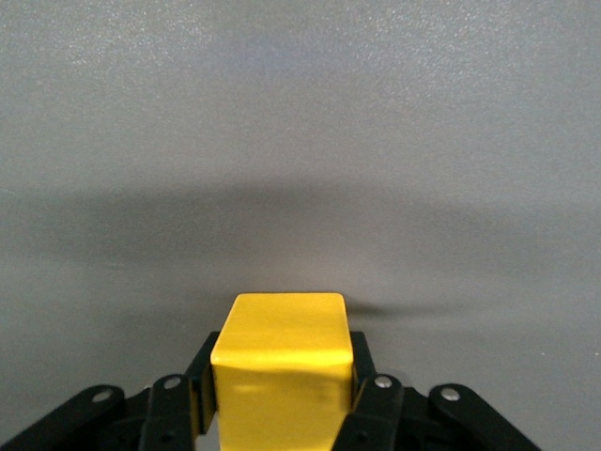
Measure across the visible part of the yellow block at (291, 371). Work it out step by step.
Actual size ≈ 4.7 cm
Edge pixels: (212, 371), (355, 371)
Size in the image = 355 − 212 = 143 px
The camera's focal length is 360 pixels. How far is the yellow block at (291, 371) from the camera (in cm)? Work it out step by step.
Depth = focal length × actual size / size in the image = 360 × 4.7 / 143 = 11.8 cm
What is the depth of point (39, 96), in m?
0.149
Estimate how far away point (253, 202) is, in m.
0.159
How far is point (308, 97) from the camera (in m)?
0.149
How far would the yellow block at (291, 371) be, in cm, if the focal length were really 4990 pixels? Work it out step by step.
Depth = focal length × actual size / size in the image = 4990 × 4.7 / 143 = 164.0 cm
